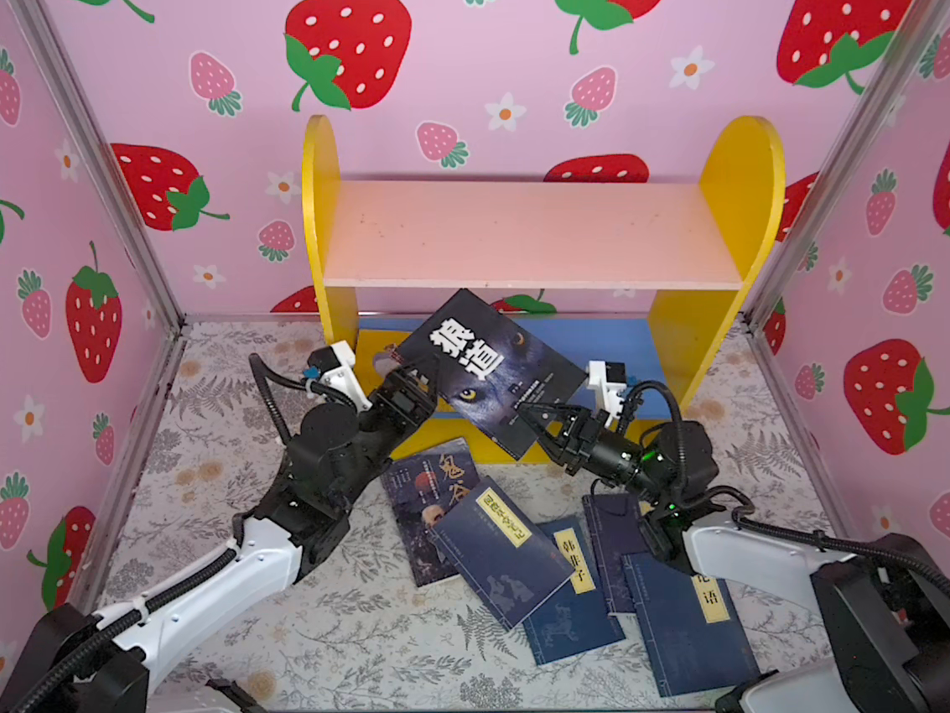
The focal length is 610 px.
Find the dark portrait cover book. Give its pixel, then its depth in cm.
(421, 488), 97.8 cm
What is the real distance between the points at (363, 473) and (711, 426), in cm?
70.5
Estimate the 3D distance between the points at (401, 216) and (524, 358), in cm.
24.4
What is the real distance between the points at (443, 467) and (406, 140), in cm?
53.9
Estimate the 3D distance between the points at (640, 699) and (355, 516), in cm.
47.1
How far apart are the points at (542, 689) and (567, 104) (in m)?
0.850
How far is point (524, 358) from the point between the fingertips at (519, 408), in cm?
7.1
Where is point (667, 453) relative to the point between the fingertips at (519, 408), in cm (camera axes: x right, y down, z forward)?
13.9, 4.0, -12.9
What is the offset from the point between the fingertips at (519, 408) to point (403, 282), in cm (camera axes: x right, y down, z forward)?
-14.4, -15.1, -5.9
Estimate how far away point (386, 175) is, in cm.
104.6
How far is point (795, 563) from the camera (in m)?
0.524
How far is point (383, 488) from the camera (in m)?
0.989
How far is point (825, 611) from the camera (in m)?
0.479
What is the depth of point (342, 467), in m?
0.611
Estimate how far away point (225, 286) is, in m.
1.209
